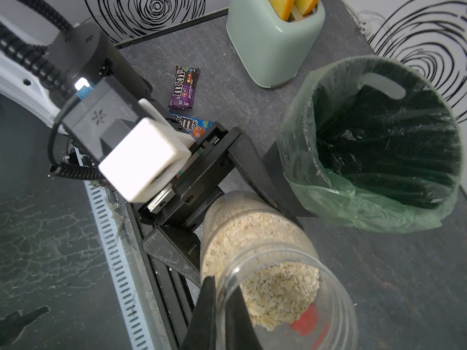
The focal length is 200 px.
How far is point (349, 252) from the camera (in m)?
0.451
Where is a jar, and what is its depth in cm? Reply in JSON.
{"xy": [269, 241], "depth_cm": 10.2}
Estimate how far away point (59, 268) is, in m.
0.408
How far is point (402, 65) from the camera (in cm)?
25.8
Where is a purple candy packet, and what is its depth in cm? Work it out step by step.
Position in the image: (185, 73)
Opposite edges: (180, 108), (187, 67)
Size in pixels = √((187 − 180)² + (108 − 67)²) = 42 px
Real size ≈ 10.8 cm
Depth = focal length × real size / size in pixels = 200 × 10.8 / 42 = 51.4 cm
